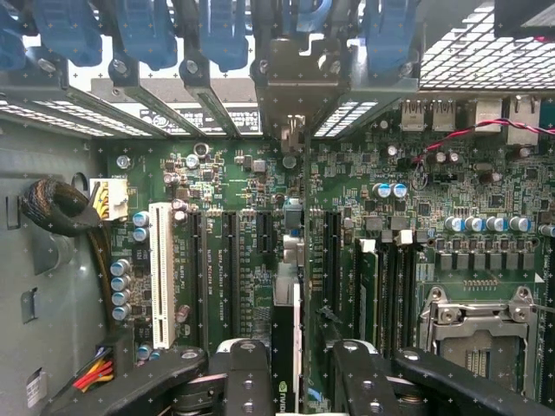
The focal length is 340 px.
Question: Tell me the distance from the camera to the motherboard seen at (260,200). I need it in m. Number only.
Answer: 0.208

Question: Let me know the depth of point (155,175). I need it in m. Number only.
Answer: 0.206

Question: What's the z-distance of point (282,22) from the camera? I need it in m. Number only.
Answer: 0.089

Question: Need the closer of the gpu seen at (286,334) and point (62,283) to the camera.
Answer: gpu seen at (286,334)

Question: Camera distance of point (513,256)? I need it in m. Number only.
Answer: 0.207

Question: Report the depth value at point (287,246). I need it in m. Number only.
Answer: 0.146

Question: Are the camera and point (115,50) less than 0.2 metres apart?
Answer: yes

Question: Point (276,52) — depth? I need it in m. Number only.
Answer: 0.094

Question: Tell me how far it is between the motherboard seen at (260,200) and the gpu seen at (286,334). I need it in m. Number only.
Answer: 0.097

